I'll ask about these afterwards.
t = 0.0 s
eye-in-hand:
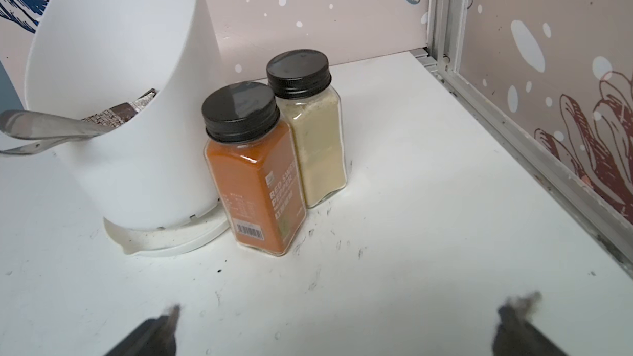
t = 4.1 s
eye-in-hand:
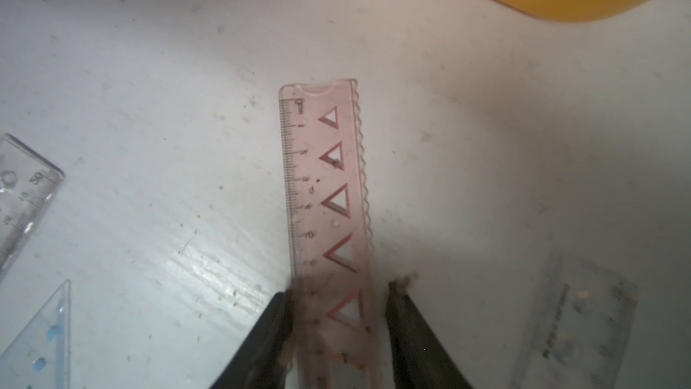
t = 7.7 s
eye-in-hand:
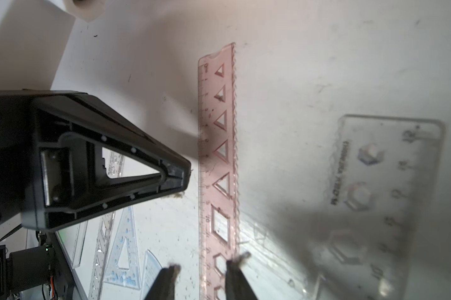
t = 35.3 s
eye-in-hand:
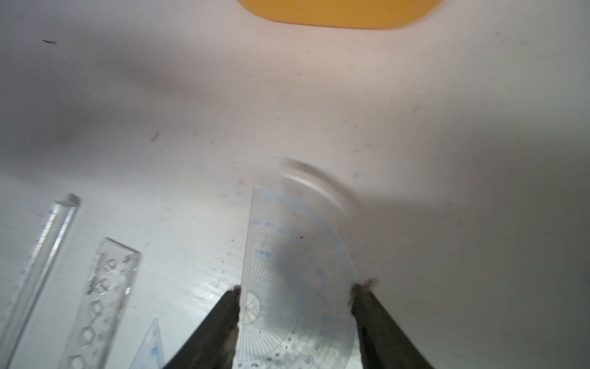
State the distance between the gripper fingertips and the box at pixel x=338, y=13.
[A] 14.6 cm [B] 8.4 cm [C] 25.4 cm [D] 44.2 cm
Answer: [A]
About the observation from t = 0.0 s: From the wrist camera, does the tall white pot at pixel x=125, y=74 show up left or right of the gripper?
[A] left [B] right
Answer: [A]
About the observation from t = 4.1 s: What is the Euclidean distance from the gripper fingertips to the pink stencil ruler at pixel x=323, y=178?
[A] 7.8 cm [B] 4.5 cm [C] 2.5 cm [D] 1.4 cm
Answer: [B]
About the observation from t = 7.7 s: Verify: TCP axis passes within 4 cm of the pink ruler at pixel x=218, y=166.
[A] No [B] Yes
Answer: [B]
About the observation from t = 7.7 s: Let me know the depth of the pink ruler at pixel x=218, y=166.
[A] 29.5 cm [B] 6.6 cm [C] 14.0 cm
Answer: [C]
